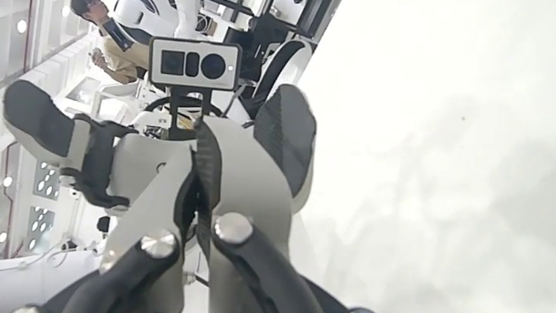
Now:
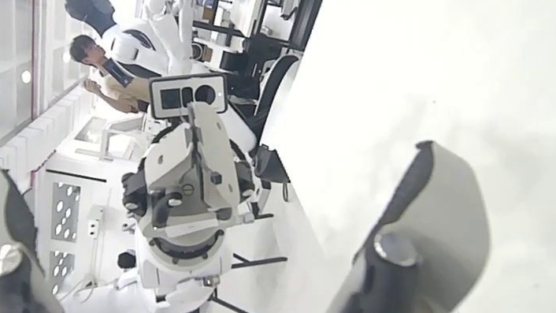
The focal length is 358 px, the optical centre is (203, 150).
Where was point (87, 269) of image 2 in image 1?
[65, 228]
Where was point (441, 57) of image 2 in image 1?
[477, 70]
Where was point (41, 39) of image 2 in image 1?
out of view
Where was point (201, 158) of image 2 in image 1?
moved
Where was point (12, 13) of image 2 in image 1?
out of view
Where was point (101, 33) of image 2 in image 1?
out of view
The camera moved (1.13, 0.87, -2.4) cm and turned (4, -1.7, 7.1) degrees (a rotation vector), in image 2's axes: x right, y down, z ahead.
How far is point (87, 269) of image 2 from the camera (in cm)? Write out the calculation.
In image 1: (65, 228)
Lens distortion: small
Without the rotation = (65, 228) rotated by (-4, 1.7, -7.1) degrees = (87, 270)
Parallax in y = 270 - 269 = 1 px, too small to triangulate
Depth by eye ~ 554.9 cm
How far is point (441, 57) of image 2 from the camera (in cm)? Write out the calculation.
In image 1: (477, 70)
Lens distortion: small
Without the rotation = (477, 70) rotated by (-4, 1.7, -7.1) degrees = (479, 60)
Parallax in x = 479 - 441 = 38 px
Pixels from centre = 479 - 203 = 276 px
Depth = (focal length * move right - pixels from centre * move ahead) / parallax = (358 * 1.13 - 276 * (-2.4)) / 38 = (404.54 - (-662.4)) / 38 = 1066.94 / 38 = 28.1 cm
